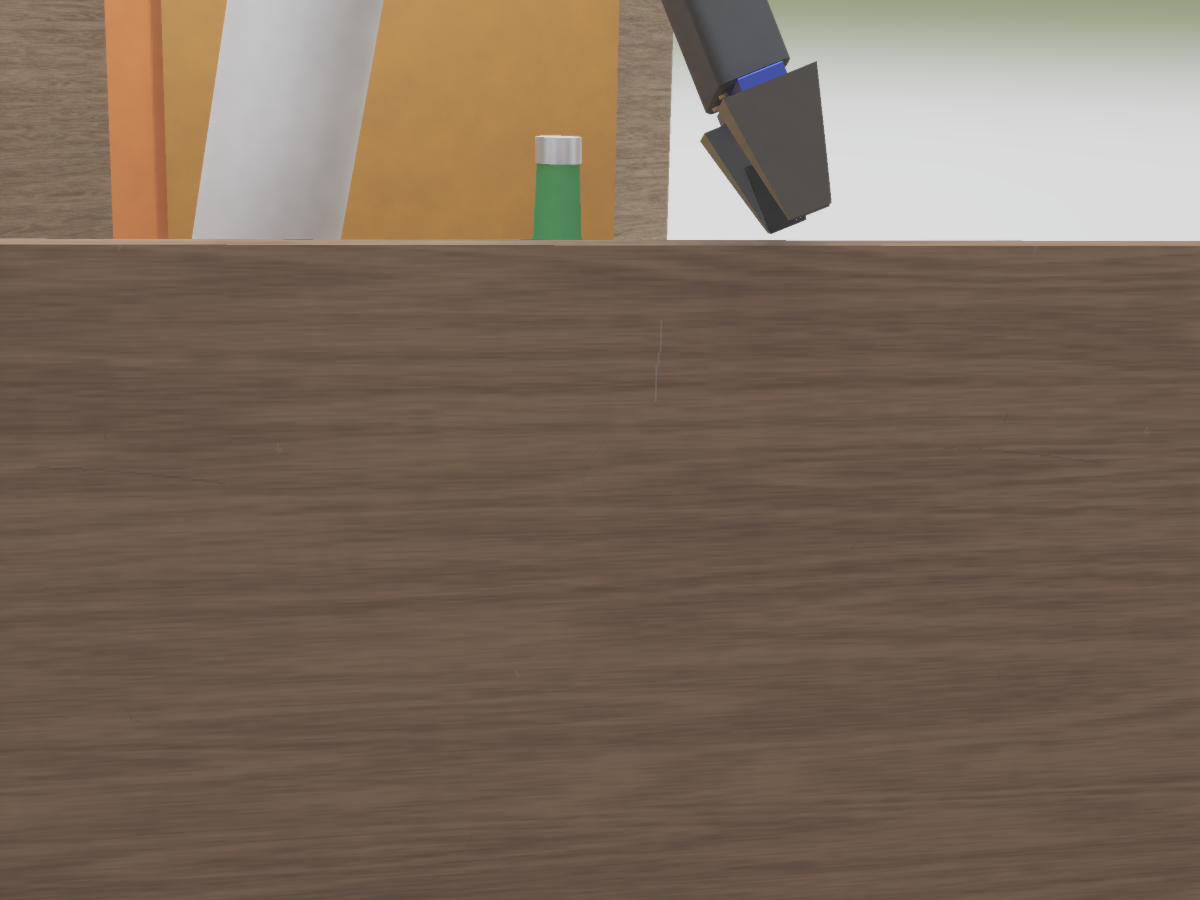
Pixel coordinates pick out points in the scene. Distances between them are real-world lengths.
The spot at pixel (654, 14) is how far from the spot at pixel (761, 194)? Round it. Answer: 231 in.
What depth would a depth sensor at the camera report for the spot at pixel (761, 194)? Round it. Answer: 28 in.
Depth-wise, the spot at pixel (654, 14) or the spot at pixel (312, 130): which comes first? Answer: The spot at pixel (312, 130).
